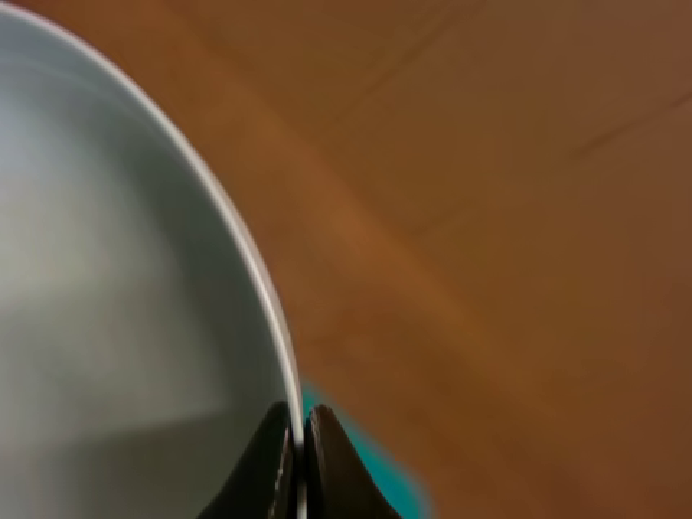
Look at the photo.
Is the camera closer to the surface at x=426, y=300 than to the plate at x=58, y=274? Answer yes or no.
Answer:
no
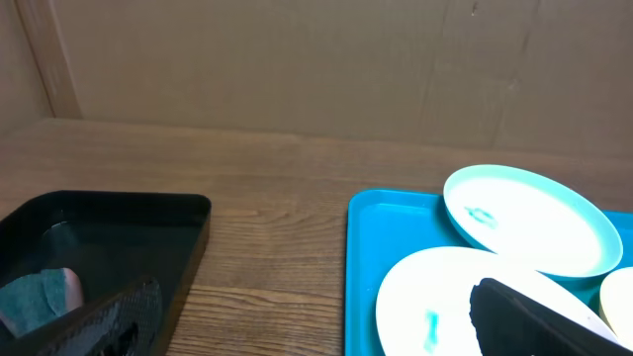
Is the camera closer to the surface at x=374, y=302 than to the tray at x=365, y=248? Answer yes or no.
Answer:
yes
